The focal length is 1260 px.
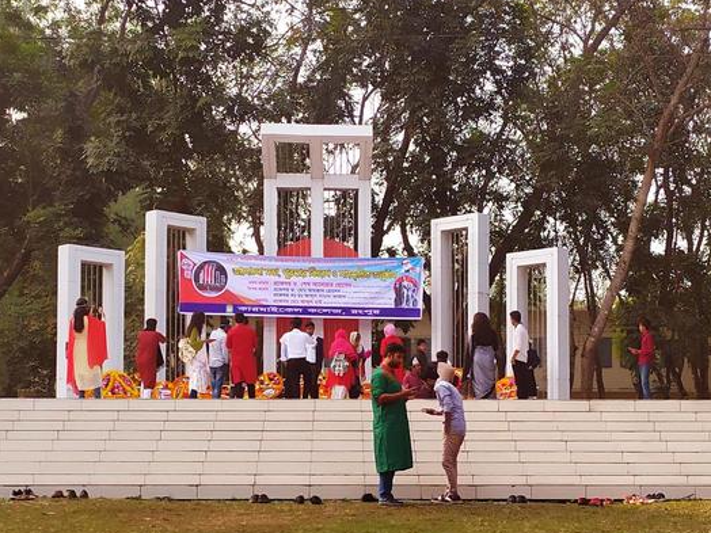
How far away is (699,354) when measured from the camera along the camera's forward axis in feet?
99.0

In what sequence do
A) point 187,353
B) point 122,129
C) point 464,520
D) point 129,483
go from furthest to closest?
1. point 122,129
2. point 187,353
3. point 129,483
4. point 464,520

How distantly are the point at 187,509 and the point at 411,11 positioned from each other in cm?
1721

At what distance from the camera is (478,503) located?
12334mm

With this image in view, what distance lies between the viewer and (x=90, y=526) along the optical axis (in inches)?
405

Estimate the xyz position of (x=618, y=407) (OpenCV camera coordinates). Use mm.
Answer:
(3437, 1845, 16287)

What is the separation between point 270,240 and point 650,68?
10333 mm

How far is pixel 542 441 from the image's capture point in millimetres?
15097

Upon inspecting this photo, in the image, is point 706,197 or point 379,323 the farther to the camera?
point 706,197

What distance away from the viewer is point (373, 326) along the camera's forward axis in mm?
20822

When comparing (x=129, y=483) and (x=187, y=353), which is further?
(x=187, y=353)

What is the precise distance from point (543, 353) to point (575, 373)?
9400 millimetres

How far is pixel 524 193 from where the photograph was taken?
28124 millimetres

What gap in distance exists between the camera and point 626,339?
31023 mm

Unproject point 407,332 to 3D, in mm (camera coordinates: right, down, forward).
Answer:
(913, 1164, 21849)

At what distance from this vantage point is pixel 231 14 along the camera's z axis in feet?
88.6

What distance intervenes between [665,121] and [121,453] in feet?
48.6

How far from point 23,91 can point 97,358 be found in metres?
9.82

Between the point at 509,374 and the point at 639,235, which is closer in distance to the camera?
the point at 509,374

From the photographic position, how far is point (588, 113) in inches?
1049

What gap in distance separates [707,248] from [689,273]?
0.97 m

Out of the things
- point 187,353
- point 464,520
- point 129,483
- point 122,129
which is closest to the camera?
point 464,520

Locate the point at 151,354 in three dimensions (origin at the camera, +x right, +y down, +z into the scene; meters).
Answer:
(-2.96, 1.30, 18.46)
